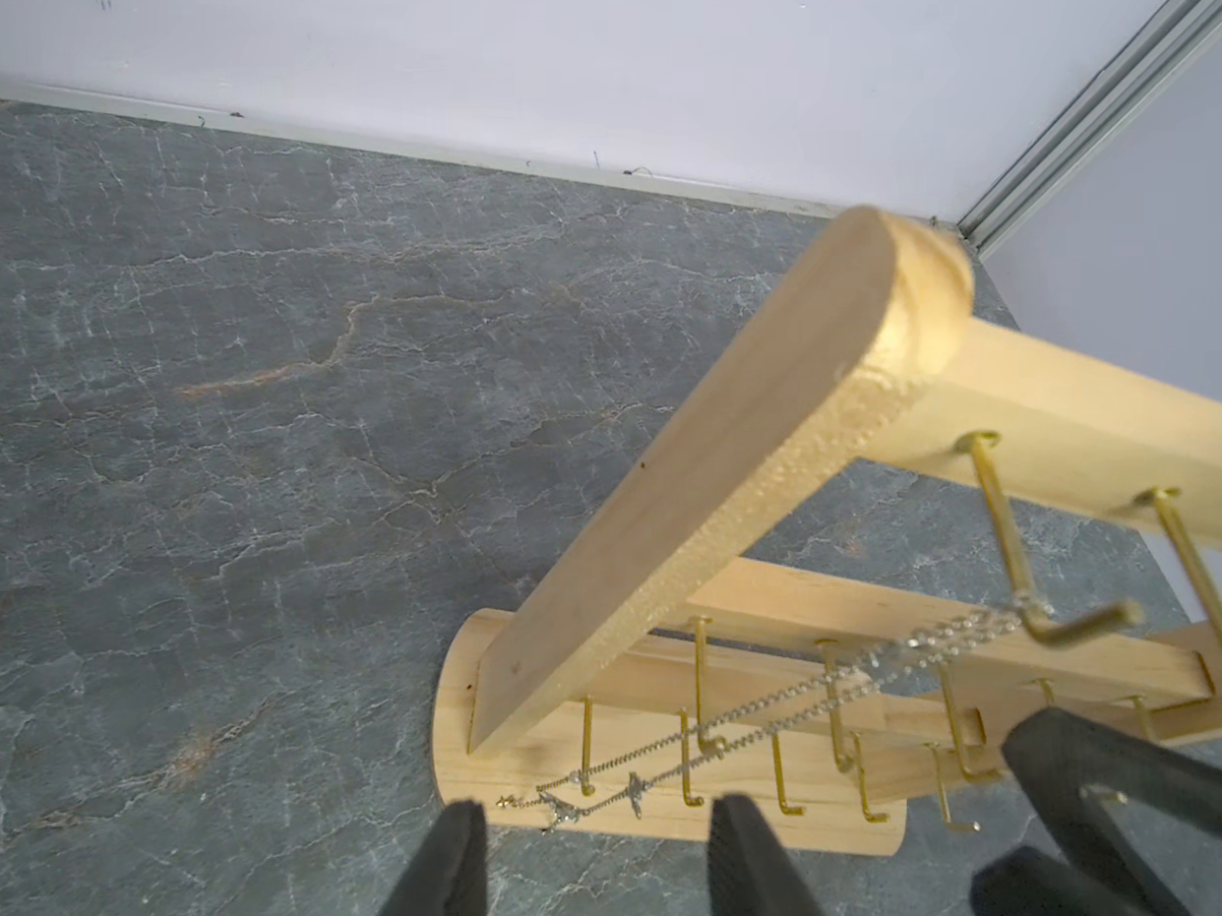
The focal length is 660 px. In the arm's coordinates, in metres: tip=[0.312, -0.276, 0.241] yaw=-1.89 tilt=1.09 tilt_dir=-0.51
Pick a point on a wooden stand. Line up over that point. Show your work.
Wooden stand: pixel (863, 367)
Going straight down, the gripper lands at: (399, 896)
Gap right in the image ≈ 0.019 m
Gap up in the image ≈ 0.046 m
Image right, in the arm's axes = (cos(yaw), sin(yaw)) = (cos(-1.89), sin(-1.89)) = (-0.314, -0.949)
Image up, in the arm's axes = (-sin(yaw), cos(yaw)) = (0.949, -0.314)
Move = gap right * image right + gap up * image up = 0.019 * (-0.314, -0.949) + 0.046 * (0.949, -0.314) = (0.038, -0.032) m
Target = tip + move = (0.312, -0.276) + (0.038, -0.032) = (0.350, -0.308) m
Distance to move = sqrt(0.038^2 + (-0.032)^2) = 0.050 m
Lined up to begin with (within 0.02 m)? 0.050 >= 0.02, so no
